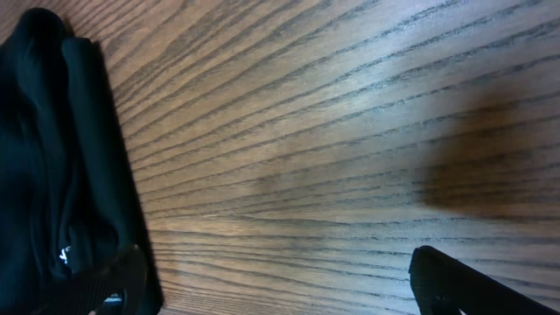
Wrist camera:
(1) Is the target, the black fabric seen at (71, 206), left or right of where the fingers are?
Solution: left
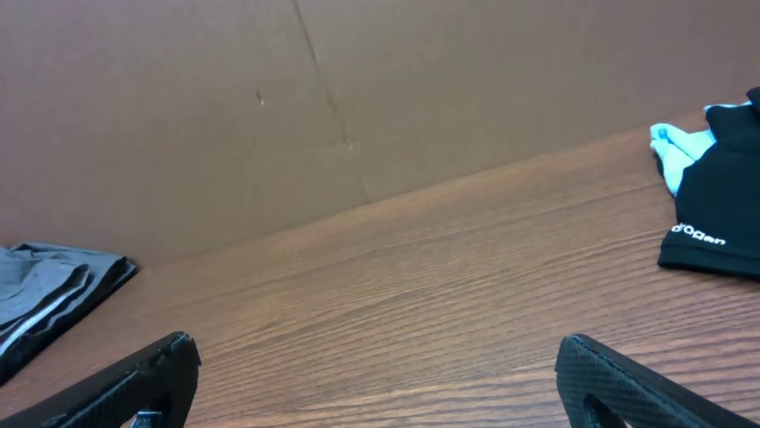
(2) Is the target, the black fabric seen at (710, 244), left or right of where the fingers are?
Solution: right
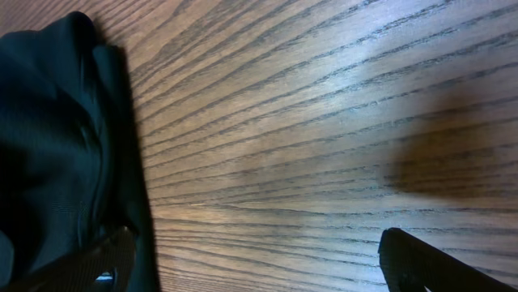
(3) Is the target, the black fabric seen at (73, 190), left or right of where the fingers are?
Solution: left
